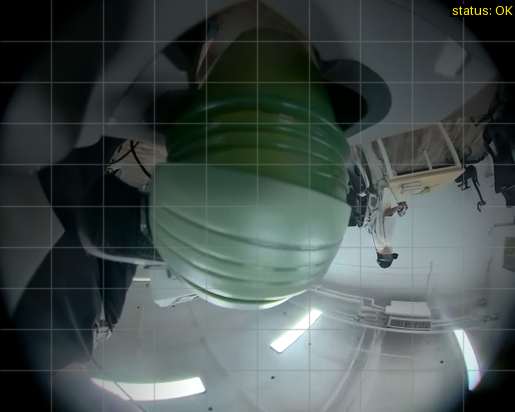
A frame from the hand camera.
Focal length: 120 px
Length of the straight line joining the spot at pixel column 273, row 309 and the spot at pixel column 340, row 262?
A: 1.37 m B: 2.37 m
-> B
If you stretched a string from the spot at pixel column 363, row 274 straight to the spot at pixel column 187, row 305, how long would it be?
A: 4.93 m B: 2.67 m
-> A
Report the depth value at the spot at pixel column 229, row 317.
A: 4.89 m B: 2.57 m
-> B
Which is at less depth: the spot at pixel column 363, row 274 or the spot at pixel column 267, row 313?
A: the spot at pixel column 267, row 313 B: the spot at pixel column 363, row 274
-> B
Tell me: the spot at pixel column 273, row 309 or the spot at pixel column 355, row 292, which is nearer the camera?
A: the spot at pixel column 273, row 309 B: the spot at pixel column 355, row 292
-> B
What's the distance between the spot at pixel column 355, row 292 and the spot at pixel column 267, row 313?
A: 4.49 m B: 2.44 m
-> B
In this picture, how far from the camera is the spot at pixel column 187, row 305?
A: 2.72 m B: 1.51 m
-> A
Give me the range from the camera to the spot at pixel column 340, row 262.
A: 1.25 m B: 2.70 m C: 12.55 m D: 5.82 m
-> B
